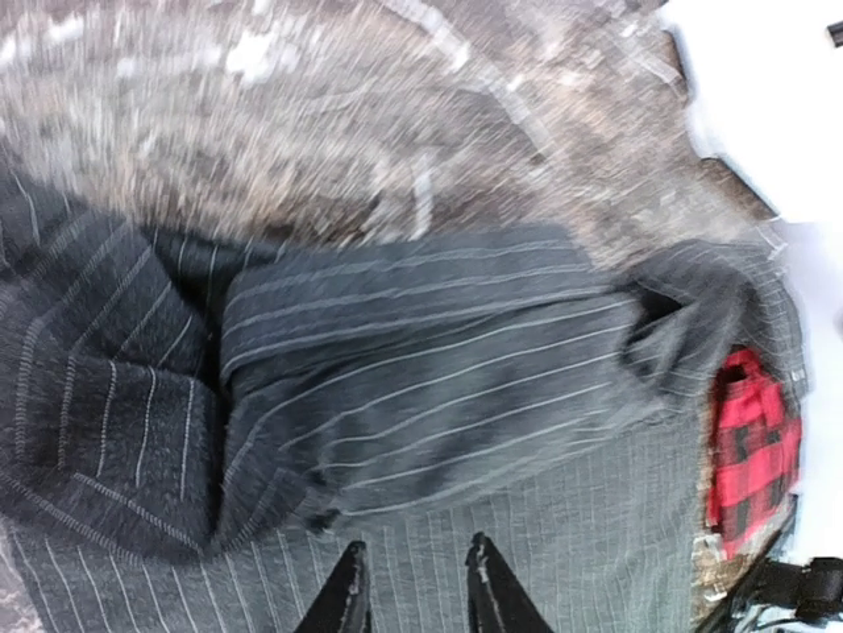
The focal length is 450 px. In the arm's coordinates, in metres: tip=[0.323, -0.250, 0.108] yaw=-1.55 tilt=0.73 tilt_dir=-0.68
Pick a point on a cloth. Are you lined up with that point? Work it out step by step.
Cloth: at (756, 435)
Going straight down, the gripper lands at: (330, 496)
Gap right in the image ≈ 0.410 m
Gap up in the image ≈ -0.037 m (measured parallel to the ground, though from here the point appears above the landing spot)
Image right, in the arm's axes = (cos(yaw), sin(yaw)) = (cos(-1.55), sin(-1.55)) = (0.021, -1.000)
Image up, in the arm's axes = (-sin(yaw), cos(yaw)) = (1.000, 0.021)
Move = gap right × image right + gap up × image up = 0.410 × (0.021, -1.000) + (-0.037) × (1.000, 0.021) = (-0.028, -0.411) m
Goal = tip + move = (0.323, -0.250) + (-0.028, -0.411) = (0.295, -0.661) m
Length of the move = √((-0.028)² + (-0.411)²) = 0.412 m
Lined up (within 0.02 m)? 0.412 ≥ 0.02, so no
